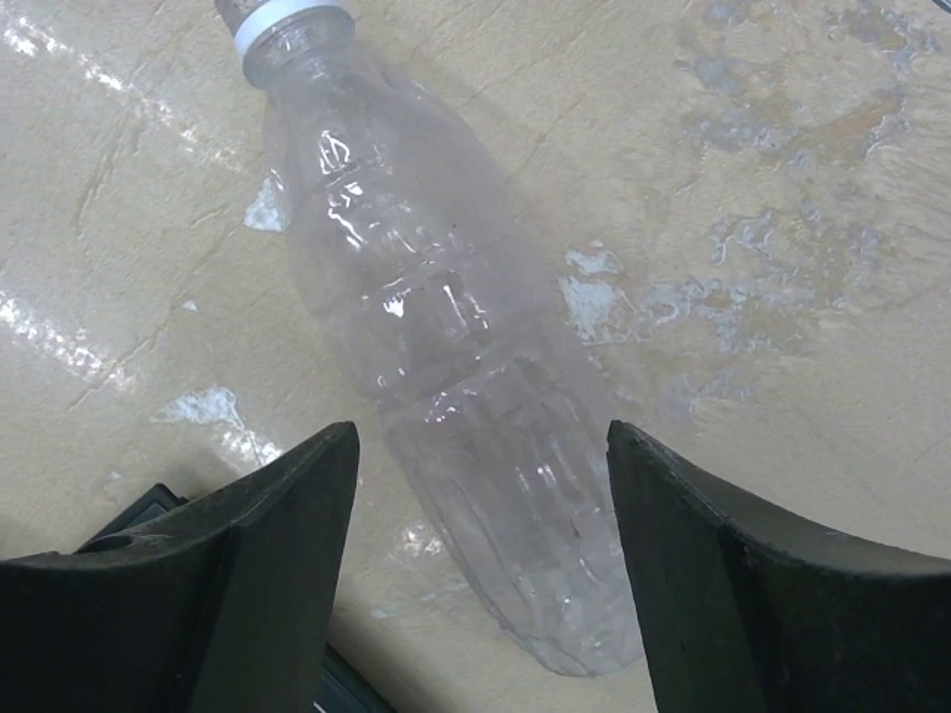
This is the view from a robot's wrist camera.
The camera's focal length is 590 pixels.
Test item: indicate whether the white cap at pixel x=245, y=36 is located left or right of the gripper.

Left

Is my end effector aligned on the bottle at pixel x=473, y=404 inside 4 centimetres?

Yes

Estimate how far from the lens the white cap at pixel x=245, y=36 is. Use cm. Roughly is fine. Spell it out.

Fourteen centimetres

